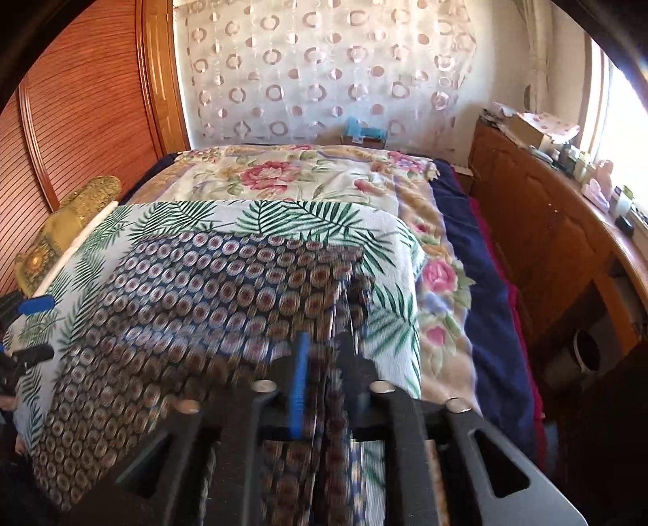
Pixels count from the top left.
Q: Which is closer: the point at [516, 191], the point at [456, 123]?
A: point at [516, 191]
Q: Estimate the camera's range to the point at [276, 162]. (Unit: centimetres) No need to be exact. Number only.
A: 109
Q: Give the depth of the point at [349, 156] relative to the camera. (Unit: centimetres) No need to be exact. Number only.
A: 112
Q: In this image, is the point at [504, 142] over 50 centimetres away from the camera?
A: yes
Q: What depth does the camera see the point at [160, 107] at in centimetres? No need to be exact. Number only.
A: 135
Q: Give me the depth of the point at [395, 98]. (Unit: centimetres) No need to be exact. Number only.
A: 142
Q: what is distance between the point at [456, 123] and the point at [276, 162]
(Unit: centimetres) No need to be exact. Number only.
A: 141
